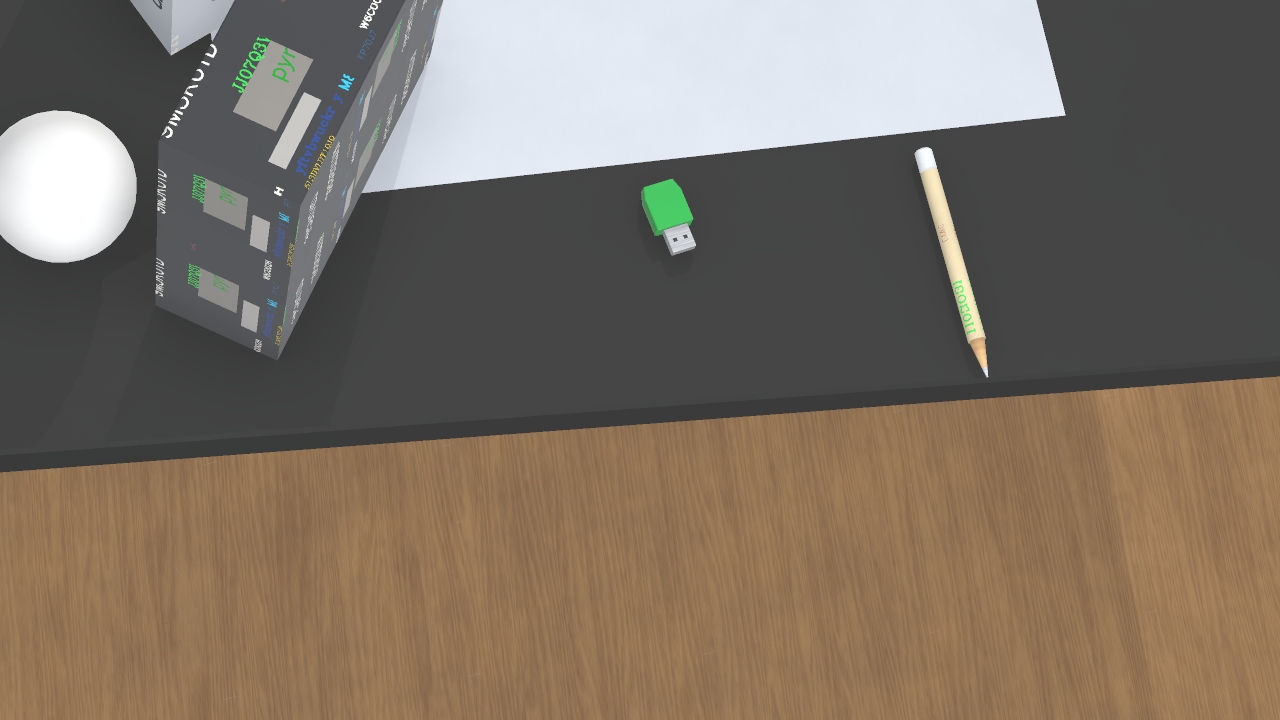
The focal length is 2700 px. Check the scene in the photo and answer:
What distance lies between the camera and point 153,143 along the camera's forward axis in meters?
1.237

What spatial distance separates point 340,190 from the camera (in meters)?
1.154

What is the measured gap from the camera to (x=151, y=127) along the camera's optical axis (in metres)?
1.239

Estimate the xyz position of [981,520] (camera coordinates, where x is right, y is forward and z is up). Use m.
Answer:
(0.268, 2.119, -0.126)

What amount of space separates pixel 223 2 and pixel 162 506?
32.83 inches

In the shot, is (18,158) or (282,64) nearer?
(282,64)

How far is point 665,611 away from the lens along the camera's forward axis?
2050 mm

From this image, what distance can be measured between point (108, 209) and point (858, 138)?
0.363m

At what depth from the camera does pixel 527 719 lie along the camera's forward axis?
78.90 inches

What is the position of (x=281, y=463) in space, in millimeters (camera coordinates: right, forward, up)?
(-270, 2035, -78)

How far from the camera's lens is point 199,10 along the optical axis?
1.228 m

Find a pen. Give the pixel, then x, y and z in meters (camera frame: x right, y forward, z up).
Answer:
(952, 254), at (0.148, 1.280, 0.050)

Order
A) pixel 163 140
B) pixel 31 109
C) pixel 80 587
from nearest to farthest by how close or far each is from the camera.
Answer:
1. pixel 163 140
2. pixel 31 109
3. pixel 80 587

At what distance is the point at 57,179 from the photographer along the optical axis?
115.4cm

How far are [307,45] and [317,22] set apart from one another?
0.011 meters

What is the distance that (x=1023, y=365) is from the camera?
50.27 inches

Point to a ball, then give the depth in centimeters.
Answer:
(63, 186), 115.5 centimeters

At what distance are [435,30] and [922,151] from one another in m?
0.241

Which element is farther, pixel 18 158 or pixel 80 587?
pixel 80 587
